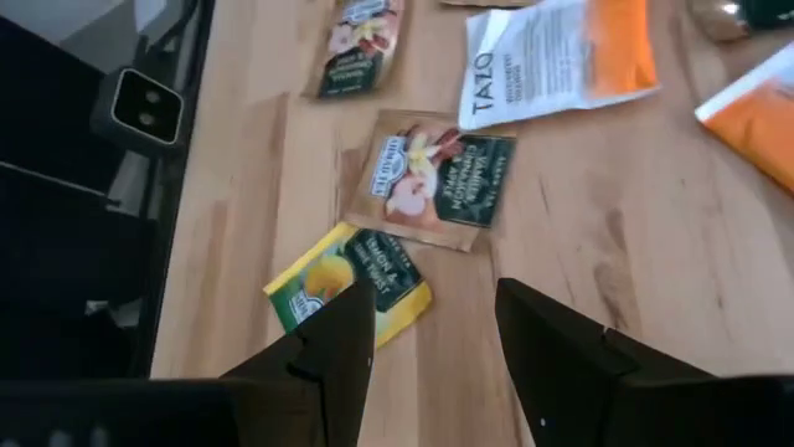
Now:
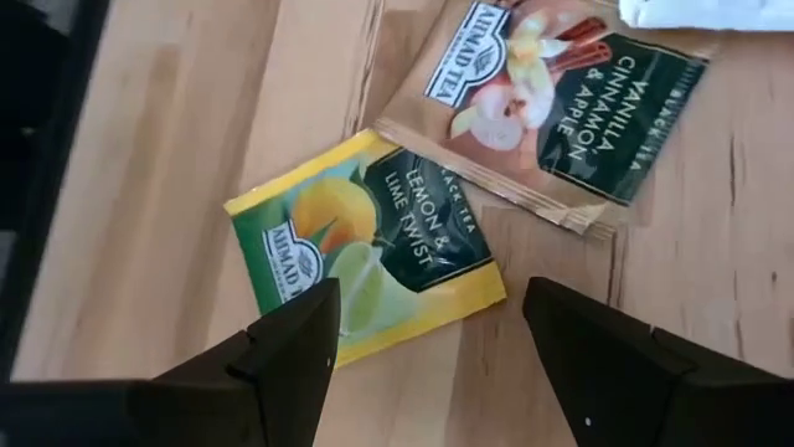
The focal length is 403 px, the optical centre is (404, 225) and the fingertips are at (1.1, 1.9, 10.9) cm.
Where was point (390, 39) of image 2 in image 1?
[347, 167]
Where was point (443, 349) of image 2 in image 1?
[407, 344]
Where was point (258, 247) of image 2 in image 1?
[287, 310]
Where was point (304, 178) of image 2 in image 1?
[309, 260]
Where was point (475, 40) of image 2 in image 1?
[390, 156]
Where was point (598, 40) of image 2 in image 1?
[455, 140]
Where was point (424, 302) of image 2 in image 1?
[389, 317]
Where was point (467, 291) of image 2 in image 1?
[414, 303]
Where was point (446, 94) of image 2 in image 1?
[379, 191]
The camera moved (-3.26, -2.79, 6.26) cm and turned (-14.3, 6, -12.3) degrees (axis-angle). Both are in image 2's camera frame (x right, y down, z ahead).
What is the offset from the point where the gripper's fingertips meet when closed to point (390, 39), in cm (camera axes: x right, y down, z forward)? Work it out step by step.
Match in image 1: (347, 167)
Lens distortion: small
Without the rotation = (347, 167) rotated by (14.3, -6, 12.3) degrees = (324, 39)
Disparity in x = 324 - 390 = -66 px
Pixels from centre = 324 - 404 = -80 px
Depth = (focal length * move right - pixels from centre * move ahead) / disparity = (403 * (-3.26) - (-80) * 6.26) / (-66) = (-1313.78 - (-500.8)) / (-66) = -812.98 / (-66) = 12.3 cm
Right of the camera = (x - centre x) * depth / focal length = (390 - 404) * 12.3 / 403 = -0.4 cm
Down from the camera = (y - centre y) * depth / focal length = (39 - 225) * 12.3 / 403 = -5.7 cm
Offset = (right, down, depth) - fingertips = (-0.4, -5.7, 12.3) - (1.1, 1.9, 10.9) = (-1.5, -7.6, 1.4) cm
If I closed now, would that point be between the fingertips? no
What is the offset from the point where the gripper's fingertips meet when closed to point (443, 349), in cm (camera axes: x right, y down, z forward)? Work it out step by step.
Match in image 1: (407, 344)
Lens distortion: small
Without the rotation = (407, 344) rotated by (14.3, -6, 12.3) degrees = (351, 235)
Disparity in y = 235 - 349 = -114 px
Pixels from centre = 235 - 225 = 10 px
Depth = (focal length * move down - pixels from centre * move ahead) / disparity = (403 * (-2.79) - 10 * 6.26) / (-114) = (-1124.37 - 62.6) / (-114) = -1186.97 / (-114) = 10.4 cm
Right of the camera = (x - centre x) * depth / focal length = (443 - 404) * 10.4 / 403 = 1.0 cm
Down from the camera = (y - centre y) * depth / focal length = (349 - 225) * 10.4 / 403 = 3.2 cm
Offset = (right, down, depth) - fingertips = (1.0, 3.2, 10.4) - (1.1, 1.9, 10.9) = (-0.1, 1.3, -0.5) cm
If I closed now, would that point be between the fingertips? maybe
